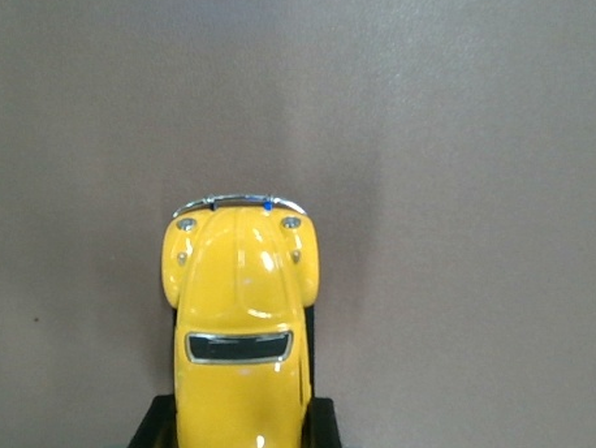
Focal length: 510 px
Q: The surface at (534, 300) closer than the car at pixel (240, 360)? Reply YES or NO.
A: NO
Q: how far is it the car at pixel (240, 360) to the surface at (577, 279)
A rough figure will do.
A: Approx. 12 centimetres
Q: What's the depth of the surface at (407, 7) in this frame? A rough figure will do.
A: Approx. 16 centimetres
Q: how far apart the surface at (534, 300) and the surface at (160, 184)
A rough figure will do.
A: Approx. 13 centimetres
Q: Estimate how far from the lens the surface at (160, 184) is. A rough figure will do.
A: Approx. 16 centimetres
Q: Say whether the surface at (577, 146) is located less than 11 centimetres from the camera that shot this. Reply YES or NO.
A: NO
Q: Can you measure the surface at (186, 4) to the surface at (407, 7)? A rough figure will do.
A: Approx. 7 centimetres
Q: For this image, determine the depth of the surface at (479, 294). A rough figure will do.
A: Approx. 17 centimetres
